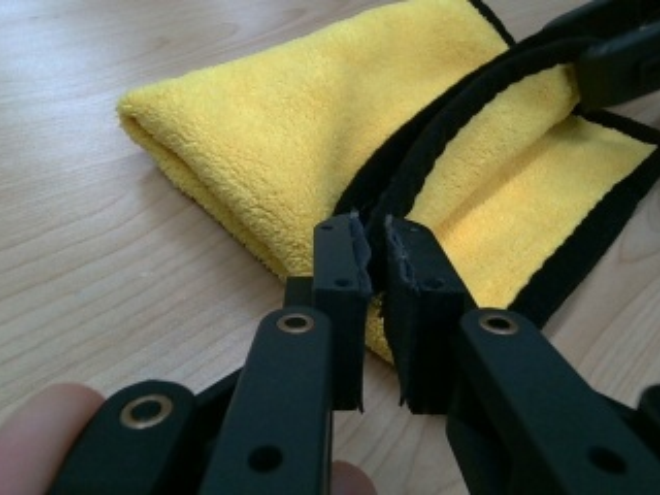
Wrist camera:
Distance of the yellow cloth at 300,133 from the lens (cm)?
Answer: approx. 15.2 centimeters
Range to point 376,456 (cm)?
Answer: approx. 11.6 centimeters
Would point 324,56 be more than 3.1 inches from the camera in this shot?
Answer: yes
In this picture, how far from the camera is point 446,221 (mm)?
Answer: approx. 160 millimeters
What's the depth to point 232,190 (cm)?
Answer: approx. 12.6 centimeters
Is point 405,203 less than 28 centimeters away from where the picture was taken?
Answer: yes
